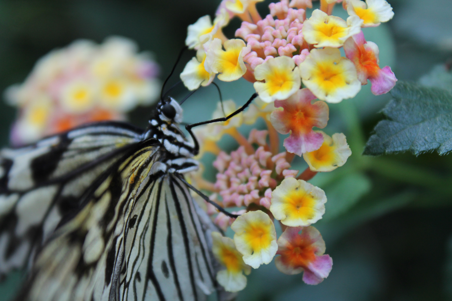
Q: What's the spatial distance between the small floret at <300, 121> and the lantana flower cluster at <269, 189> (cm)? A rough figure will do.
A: approximately 1 cm
